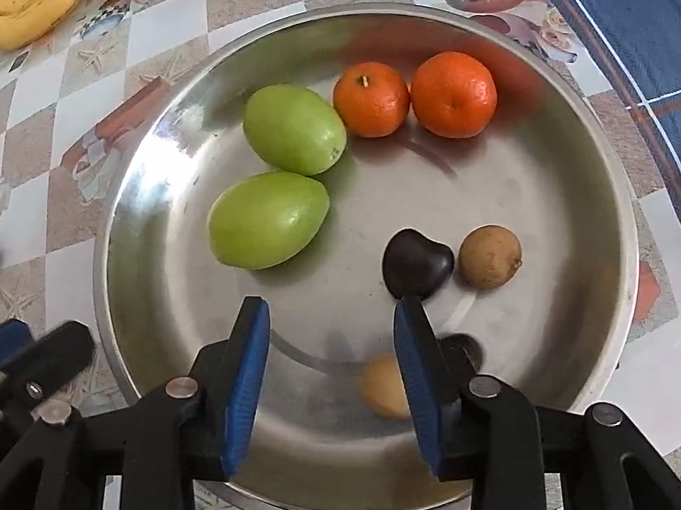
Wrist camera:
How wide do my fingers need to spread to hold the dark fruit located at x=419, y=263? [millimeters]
About 26 mm.
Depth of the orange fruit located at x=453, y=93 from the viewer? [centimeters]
About 16.9 cm.
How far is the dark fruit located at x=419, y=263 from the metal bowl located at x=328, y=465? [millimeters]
About 89 mm.
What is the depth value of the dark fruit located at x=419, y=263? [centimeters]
About 15.6 cm.
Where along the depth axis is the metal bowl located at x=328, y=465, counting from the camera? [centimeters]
About 14.4 cm.
